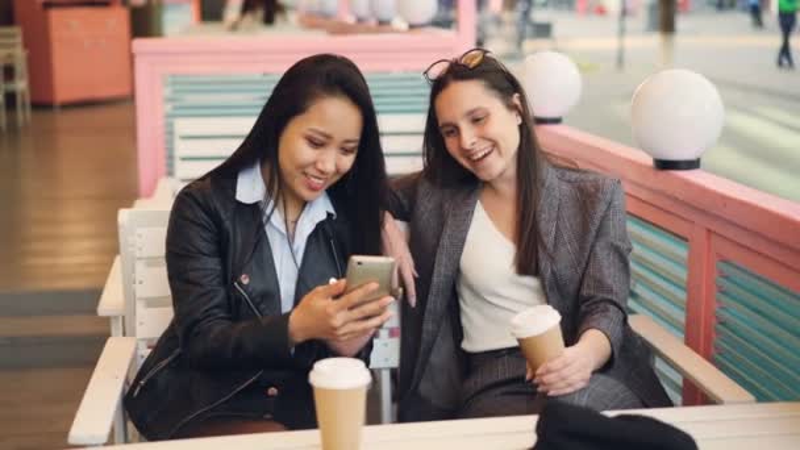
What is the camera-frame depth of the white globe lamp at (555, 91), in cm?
385.5
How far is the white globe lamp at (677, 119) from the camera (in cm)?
290.4
